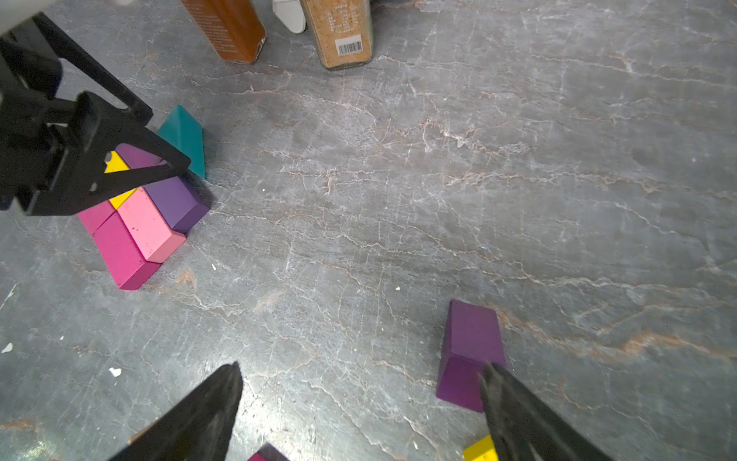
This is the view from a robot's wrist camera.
distance from camera to the teal triangle (centimetres)? Answer: 22.1cm from the camera.
tool tip to the purple block near x=472, y=343, distance please
(in centimetres) Answer: I estimate 8.3cm.
How far apart sideways are the gripper tips and the teal triangle, and in what direction (centimetres)? Answer: Looks like 15.6cm left.
What vertical offset, in the gripper frame, lies between the teal triangle and the gripper's approach axis (centimetres)? Answer: You need 6.0cm up.
